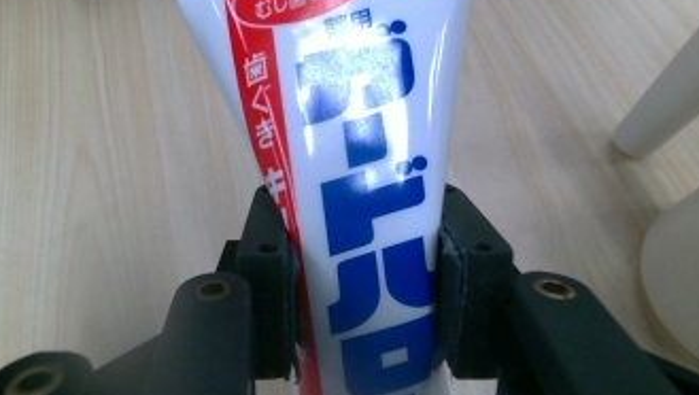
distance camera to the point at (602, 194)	20.0 centimetres
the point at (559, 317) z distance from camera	6.6 centimetres
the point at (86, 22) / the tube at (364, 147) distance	24.5 centimetres
